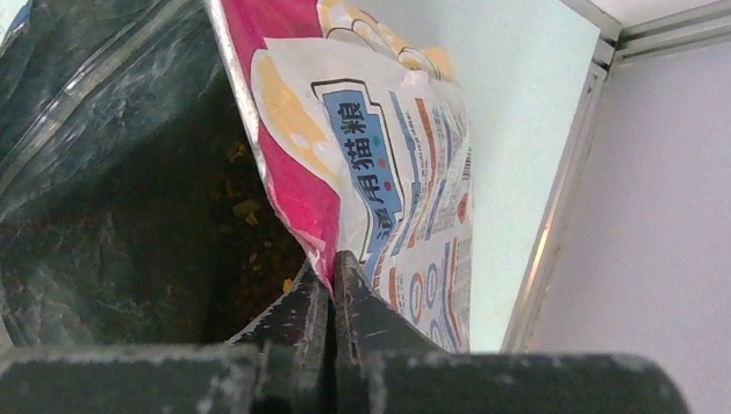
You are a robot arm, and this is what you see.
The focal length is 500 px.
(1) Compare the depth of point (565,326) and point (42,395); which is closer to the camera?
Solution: Point (42,395).
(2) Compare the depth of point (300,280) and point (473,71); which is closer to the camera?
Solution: Point (300,280).
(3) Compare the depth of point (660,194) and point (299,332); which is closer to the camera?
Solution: Point (299,332).
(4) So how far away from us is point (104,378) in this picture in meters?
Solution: Roughly 0.033 m.
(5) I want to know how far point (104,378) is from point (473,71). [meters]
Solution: Roughly 0.505 m.
